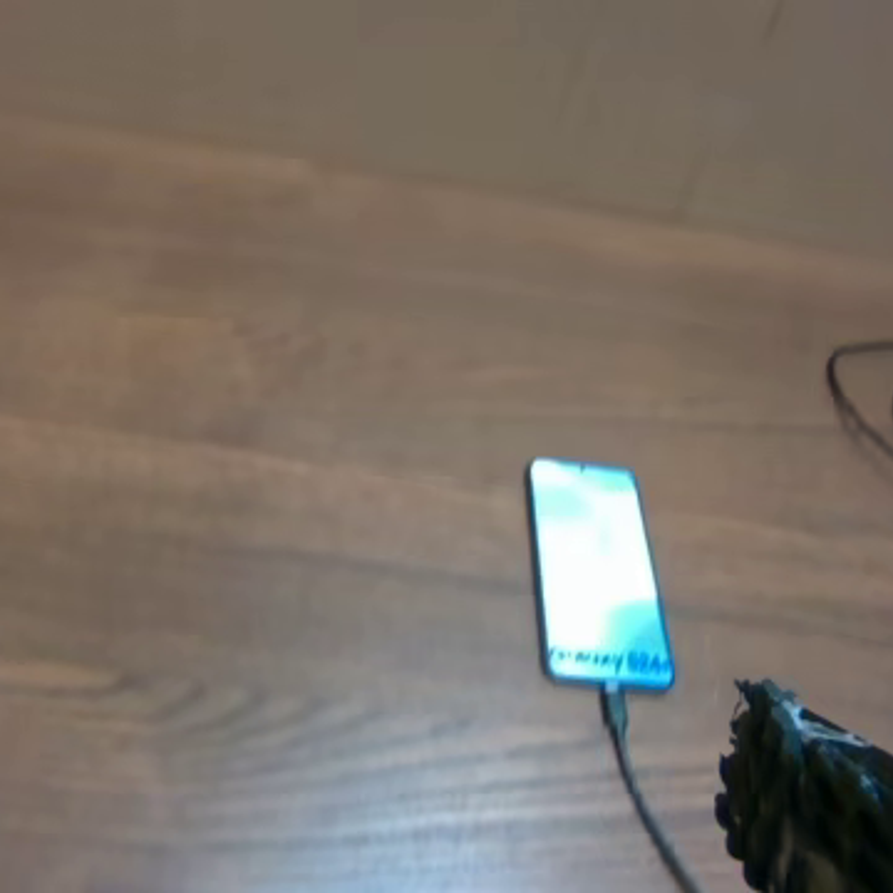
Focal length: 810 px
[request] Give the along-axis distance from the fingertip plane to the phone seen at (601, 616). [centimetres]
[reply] 31.3 centimetres
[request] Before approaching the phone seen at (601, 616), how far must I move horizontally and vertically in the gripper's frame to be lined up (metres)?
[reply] 0.143 metres right; 0.227 metres down
